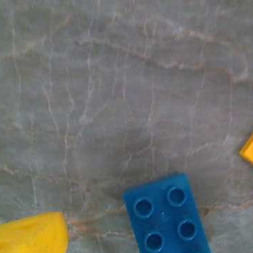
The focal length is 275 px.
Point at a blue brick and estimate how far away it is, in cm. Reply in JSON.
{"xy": [169, 238], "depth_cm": 12.7}
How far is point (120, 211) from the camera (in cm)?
14.5
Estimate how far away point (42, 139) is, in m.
0.144
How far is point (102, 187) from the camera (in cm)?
14.5
